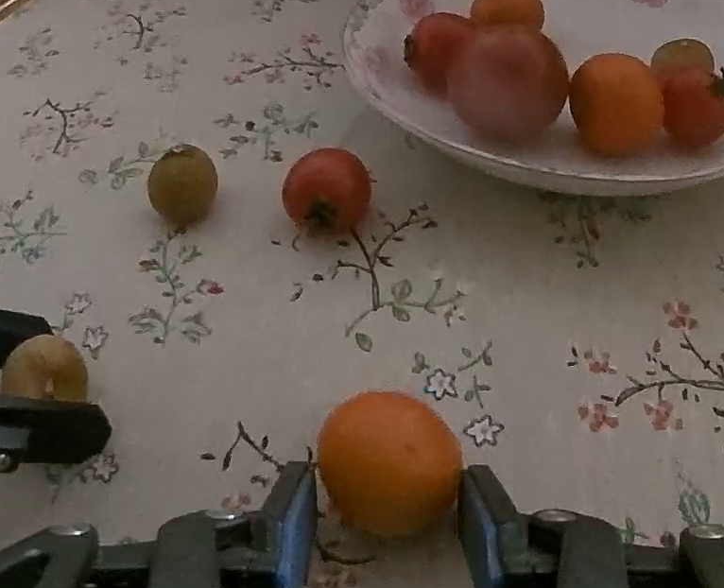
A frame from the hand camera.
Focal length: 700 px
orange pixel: 389,463
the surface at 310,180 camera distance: 222 millimeters
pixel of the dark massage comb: Not visible
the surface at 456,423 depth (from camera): 183 millimeters
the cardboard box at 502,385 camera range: Not in the image
